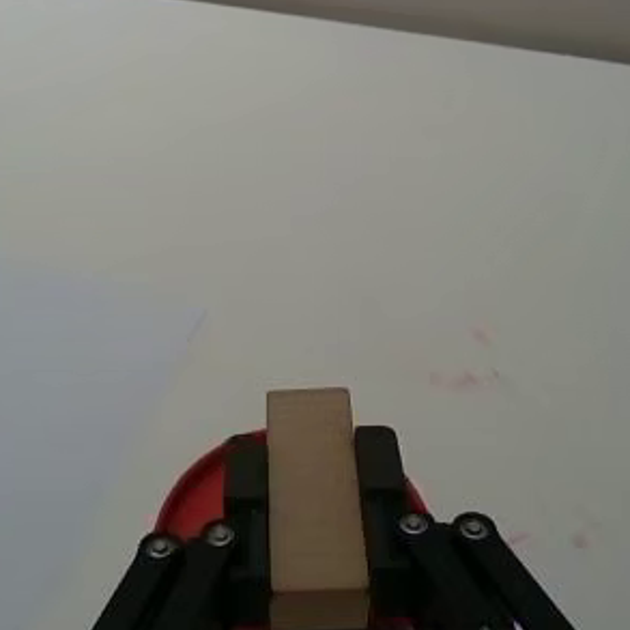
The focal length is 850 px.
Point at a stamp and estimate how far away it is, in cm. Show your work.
Pixel: (310, 512)
Edge pixels: (270, 510), (360, 508)
Span in pixels = √((360 - 270)² + (510 - 508)²) = 90 px
True span ≈ 1.6 cm
Depth = focal length · true span / span in pixels = 850 · 1.6 / 90 = 15.1 cm
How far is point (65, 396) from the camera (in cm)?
23.2
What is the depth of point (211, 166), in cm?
29.9
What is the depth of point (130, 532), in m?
0.205
